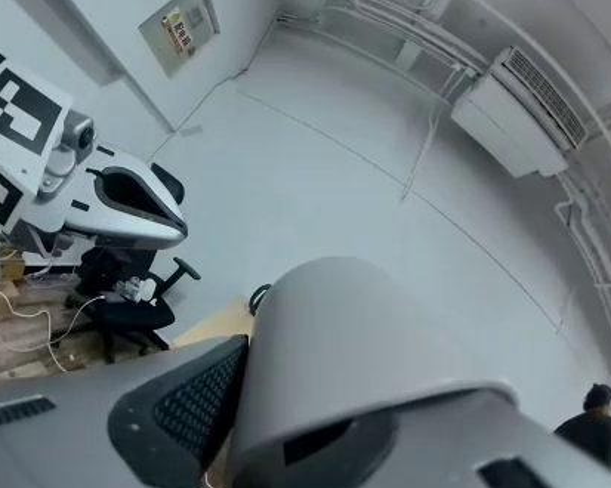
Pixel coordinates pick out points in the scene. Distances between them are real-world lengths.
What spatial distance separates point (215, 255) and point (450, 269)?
6.255 ft

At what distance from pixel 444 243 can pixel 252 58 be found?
7.913ft

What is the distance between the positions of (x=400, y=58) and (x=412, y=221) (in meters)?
1.551

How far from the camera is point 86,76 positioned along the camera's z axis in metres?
0.662

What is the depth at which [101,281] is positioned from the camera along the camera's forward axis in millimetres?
832

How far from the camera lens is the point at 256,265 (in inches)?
63.57

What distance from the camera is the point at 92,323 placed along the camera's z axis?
0.966m

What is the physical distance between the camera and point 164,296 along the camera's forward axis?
150.4cm

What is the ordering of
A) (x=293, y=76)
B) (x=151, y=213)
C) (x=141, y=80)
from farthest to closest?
1. (x=293, y=76)
2. (x=141, y=80)
3. (x=151, y=213)

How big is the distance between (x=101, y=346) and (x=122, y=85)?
5.665 feet

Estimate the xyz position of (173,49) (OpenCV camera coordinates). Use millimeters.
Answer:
(-818, -1332, 1023)

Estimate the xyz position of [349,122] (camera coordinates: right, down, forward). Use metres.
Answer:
(0.412, -1.027, 1.790)

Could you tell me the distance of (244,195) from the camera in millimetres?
1639

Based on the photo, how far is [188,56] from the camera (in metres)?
1.163

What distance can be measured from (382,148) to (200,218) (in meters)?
1.598

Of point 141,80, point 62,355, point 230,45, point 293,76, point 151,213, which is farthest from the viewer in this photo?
point 293,76

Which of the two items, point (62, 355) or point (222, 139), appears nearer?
point (62, 355)

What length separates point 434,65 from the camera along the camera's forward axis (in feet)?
5.774

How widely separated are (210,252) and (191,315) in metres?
0.523

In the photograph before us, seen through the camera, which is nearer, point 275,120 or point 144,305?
point 144,305

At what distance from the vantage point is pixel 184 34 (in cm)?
100.7

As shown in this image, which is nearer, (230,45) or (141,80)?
(141,80)

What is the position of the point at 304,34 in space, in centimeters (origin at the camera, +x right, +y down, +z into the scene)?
(10.2, -215.6, 181.3)
